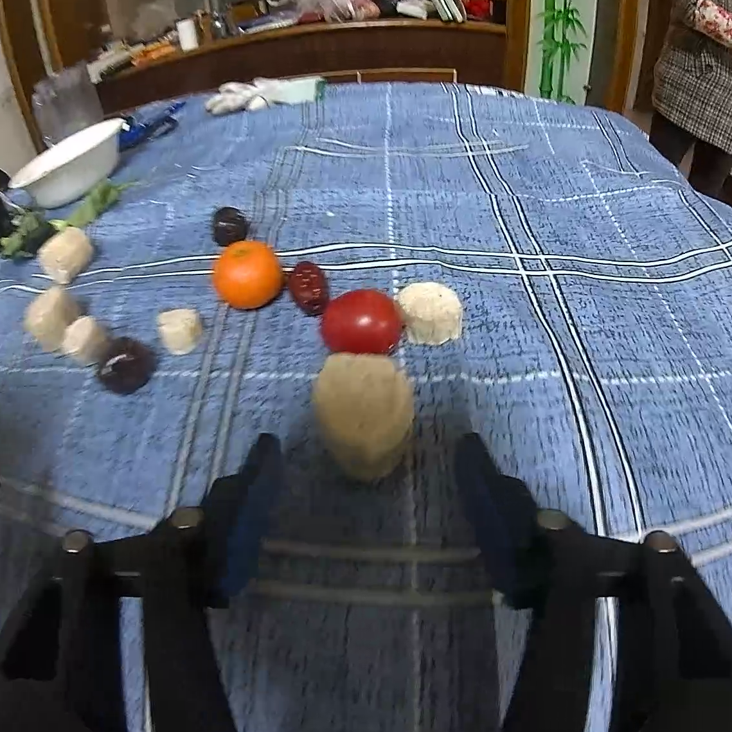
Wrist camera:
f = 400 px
(1) Planning a pinch grasp on the beige chunk at (362, 396): how wide is it?
Solution: roughly 2.8 centimeters
(2) How much does the beige chunk at (362, 396) measure along its longest side?
Solution: roughly 4.0 centimeters
(3) Depth to the dark red fruit at (362, 321), please.
Solution: roughly 14.4 centimeters
(4) Which sits closer to the camera, the orange or the beige chunk at (362, 396), in this frame?
Solution: the beige chunk
(5) Work out how far the blue checked cloth is from the camera's viewpoint.
Solution: roughly 14.4 centimeters
